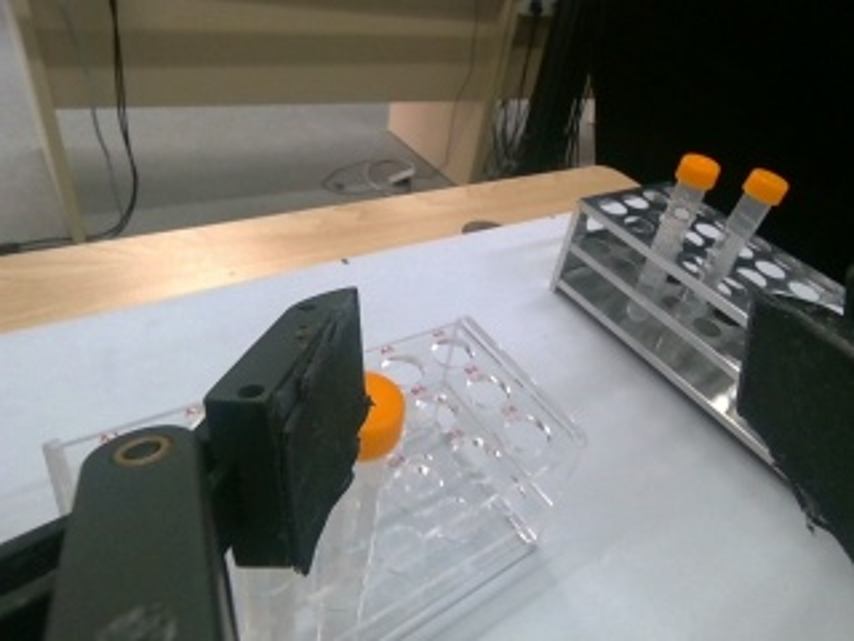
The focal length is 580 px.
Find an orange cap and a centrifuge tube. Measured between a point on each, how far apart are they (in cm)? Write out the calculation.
Orange cap: pixel (382, 431), depth ≈ 13.7 cm
Centrifuge tube: pixel (767, 188), depth ≈ 31.4 cm
Gap across the image ≈ 20.1 cm
Depth gap = 31.4 - 13.7 = 17.7 cm
Total distance = √(gap across the image² + depth gap²) = √(20.1² + 17.7²) = 26.8 cm
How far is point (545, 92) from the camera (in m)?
1.492
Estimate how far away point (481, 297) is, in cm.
39.4
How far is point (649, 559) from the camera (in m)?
0.264
